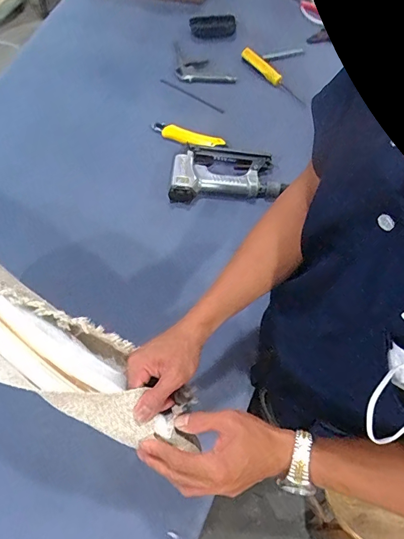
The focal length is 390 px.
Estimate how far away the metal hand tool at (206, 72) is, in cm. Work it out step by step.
Opposite edges: (176, 76), (235, 77)
Actual span parallel to the image plane: about 13.3 cm
Span in the image = sqrt((235 - 176)^2 + (77 - 76)^2) = 59 px
Depth = focal length * actual span / span in the image = 390 * 13.3 / 59 = 87.9 cm
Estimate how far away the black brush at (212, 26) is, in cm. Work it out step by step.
Opposite edges: (190, 28), (236, 26)
Actual span parallel to the image plane: about 10.7 cm
Span in the image = sqrt((236 - 190)^2 + (28 - 26)^2) = 46 px
Depth = focal length * actual span / span in the image = 390 * 10.7 / 46 = 90.7 cm
